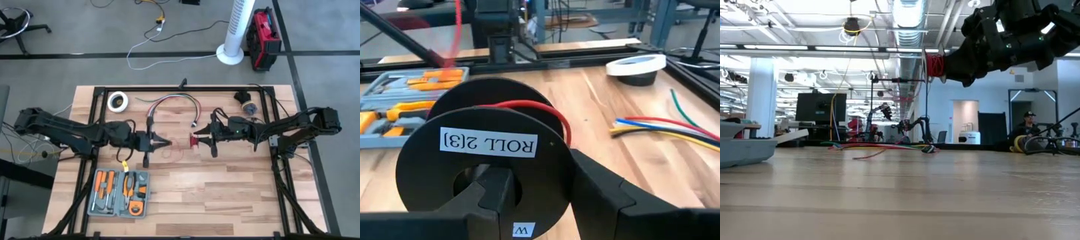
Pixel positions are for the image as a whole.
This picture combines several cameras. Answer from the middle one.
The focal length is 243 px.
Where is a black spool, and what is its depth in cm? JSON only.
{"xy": [486, 153], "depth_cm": 8.8}
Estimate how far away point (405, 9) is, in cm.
81.8
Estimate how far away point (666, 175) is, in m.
0.301
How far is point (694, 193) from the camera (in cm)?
27.8
